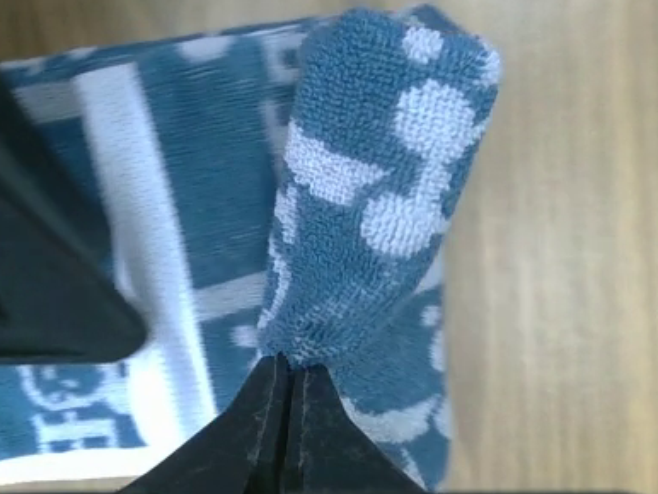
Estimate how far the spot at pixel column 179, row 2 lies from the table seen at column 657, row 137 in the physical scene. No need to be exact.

Measured point to point, the table seen at column 657, row 137 and the spot at pixel column 179, row 2 are 141 mm apart.

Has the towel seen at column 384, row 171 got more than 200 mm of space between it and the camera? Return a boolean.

False

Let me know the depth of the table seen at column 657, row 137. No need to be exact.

Along the camera's viewing axis, the table seen at column 657, row 137 is 194 mm out.

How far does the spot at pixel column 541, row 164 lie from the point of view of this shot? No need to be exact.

The photo places the spot at pixel column 541, row 164 at a depth of 197 mm.

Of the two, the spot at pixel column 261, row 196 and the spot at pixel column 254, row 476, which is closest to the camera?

Between the spot at pixel column 261, row 196 and the spot at pixel column 254, row 476, the one more in the foreground is the spot at pixel column 254, row 476.

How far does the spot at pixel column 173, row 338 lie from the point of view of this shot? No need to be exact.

Seen from the camera, the spot at pixel column 173, row 338 lies at a depth of 186 mm.

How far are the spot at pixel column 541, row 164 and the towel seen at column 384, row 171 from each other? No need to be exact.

Taking depth into account, the spot at pixel column 541, row 164 and the towel seen at column 384, row 171 are 88 mm apart.

